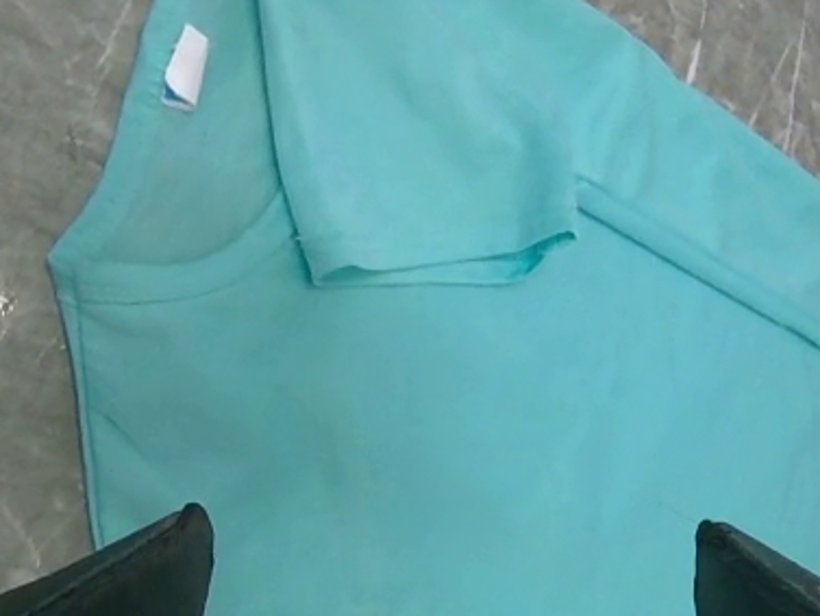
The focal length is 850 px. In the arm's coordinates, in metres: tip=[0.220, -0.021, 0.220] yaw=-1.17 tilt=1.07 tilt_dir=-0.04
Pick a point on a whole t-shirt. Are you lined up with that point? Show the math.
Whole t-shirt: pixel (510, 386)
Where the gripper would land if lowered straight down: (128, 496)
Error right in the image ≈ 0.180 m
Error up in the image ≈ 0.052 m
Image right, in the arm's axes = (cos(yaw), sin(yaw)) = (cos(-1.17), sin(-1.17)) = (0.390, -0.921)
Image up, in the arm's axes = (-sin(yaw), cos(yaw)) = (0.921, 0.390)
Move = error right × image right + error up × image up = 0.180 × (0.390, -0.921) + 0.052 × (0.921, 0.390) = (0.118, -0.146) m
Goal = tip + move = (0.220, -0.021) + (0.118, -0.146) = (0.338, -0.167) m
Distance to move = √(0.118² + (-0.146)²) = 0.188 m
Lined up (within 0.02 m)? 0.188 ≥ 0.02, so no
